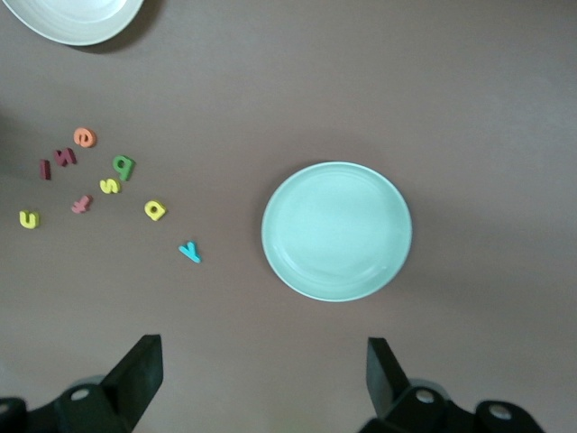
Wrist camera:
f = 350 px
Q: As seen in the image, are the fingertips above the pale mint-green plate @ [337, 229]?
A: no
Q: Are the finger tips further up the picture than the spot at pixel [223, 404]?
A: yes
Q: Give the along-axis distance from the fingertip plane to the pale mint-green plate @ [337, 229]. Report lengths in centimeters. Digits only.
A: 32.6
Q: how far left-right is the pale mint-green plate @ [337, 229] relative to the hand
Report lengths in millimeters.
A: 79 to the right
